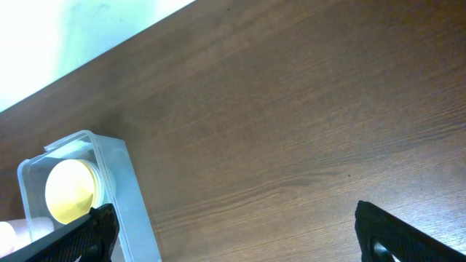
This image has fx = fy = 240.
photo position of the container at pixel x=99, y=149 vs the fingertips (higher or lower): Higher.
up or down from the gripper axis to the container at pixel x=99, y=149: Down.
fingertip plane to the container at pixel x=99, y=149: 28.3 centimetres.
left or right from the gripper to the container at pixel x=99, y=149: Left.
